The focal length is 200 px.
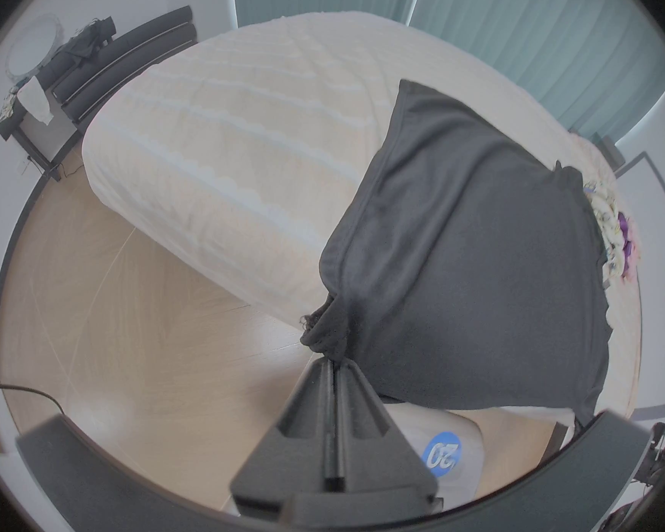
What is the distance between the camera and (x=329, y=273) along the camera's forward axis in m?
0.15

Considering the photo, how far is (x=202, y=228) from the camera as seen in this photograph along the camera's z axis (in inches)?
6.77

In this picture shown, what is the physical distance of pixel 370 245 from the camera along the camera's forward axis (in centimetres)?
15.8

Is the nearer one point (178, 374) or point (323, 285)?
point (323, 285)

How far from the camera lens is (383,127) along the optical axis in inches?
8.16

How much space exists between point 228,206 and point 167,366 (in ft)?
2.00

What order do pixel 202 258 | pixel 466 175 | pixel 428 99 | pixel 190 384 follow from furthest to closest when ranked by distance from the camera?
pixel 190 384 > pixel 428 99 > pixel 202 258 > pixel 466 175

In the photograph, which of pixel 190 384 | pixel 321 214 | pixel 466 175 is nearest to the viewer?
pixel 321 214

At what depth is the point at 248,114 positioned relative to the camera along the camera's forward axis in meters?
0.19

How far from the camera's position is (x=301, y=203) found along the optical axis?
0.16 m

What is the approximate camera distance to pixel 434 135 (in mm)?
208

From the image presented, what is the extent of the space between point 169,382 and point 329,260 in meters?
0.66

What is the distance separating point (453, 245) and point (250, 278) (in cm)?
20.4

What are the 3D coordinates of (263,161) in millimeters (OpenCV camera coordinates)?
(-67, -100, 171)

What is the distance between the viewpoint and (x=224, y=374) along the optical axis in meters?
0.47

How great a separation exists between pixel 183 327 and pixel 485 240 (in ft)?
2.36

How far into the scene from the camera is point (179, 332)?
49.0 centimetres

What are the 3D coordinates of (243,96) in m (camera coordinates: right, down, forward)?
(-0.122, -0.231, 0.202)

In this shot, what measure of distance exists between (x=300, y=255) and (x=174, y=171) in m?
0.17

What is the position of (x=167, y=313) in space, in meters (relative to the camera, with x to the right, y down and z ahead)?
(-0.513, 0.152, 0.501)

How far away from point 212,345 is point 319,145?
0.57 m

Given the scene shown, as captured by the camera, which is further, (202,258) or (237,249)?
(202,258)

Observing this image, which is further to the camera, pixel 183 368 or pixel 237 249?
pixel 183 368
